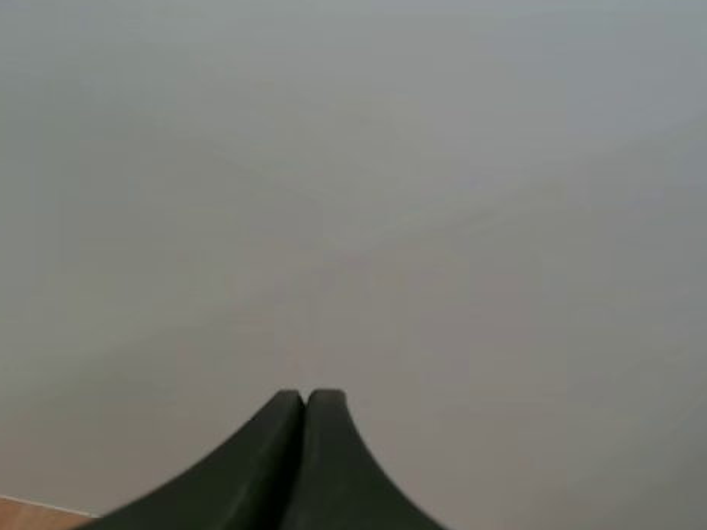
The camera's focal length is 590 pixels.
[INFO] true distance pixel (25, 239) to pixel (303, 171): 21.4 centimeters
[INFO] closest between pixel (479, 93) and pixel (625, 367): pixel (479, 93)
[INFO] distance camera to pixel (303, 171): 39.4 centimeters
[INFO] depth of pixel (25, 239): 43.5 centimeters
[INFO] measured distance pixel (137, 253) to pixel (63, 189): 6.6 centimeters
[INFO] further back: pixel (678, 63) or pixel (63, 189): pixel (63, 189)
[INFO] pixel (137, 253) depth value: 43.0 centimeters
